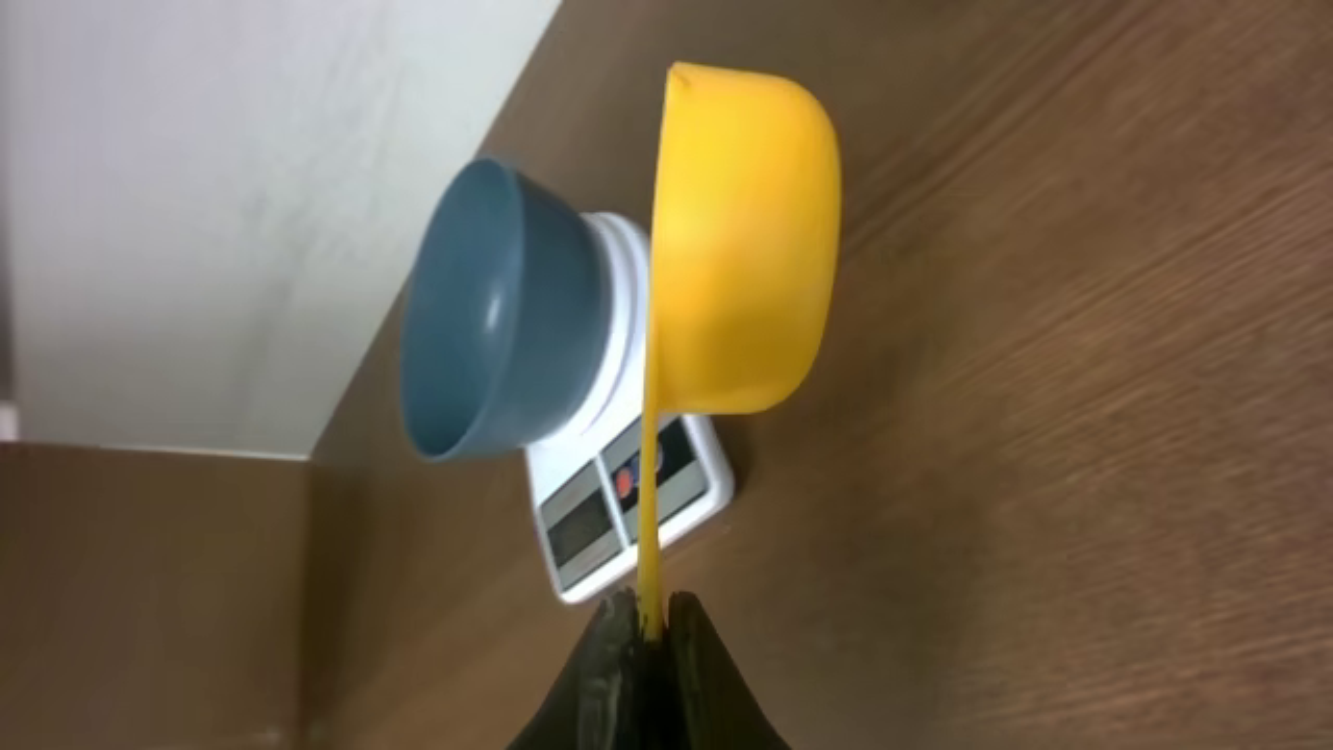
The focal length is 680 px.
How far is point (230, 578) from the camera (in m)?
0.95
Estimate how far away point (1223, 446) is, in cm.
18.0
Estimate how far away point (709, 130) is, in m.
0.10
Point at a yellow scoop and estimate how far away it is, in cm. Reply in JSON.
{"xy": [746, 205], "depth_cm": 10.3}
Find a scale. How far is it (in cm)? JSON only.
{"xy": [586, 467], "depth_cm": 39.0}
